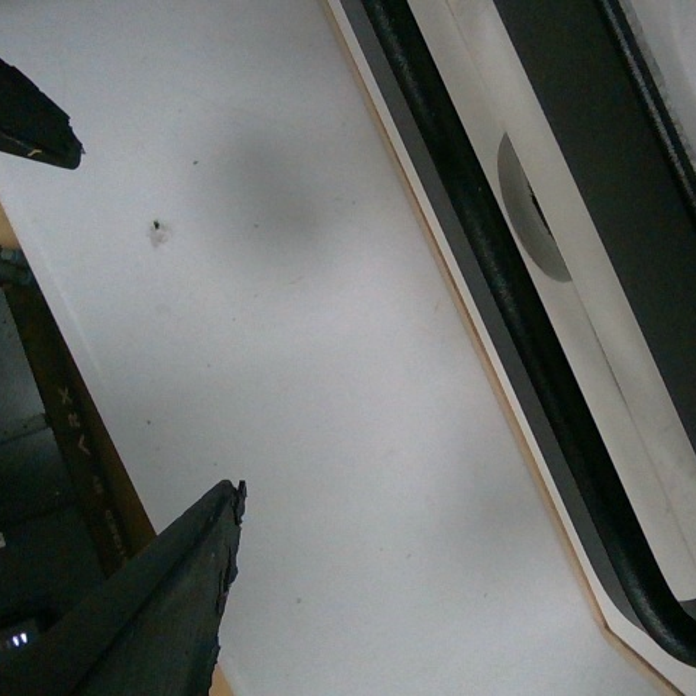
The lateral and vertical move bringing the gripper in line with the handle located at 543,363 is 14 millimeters to the right and 24 millimeters up.
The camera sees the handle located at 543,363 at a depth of 90 millimeters.
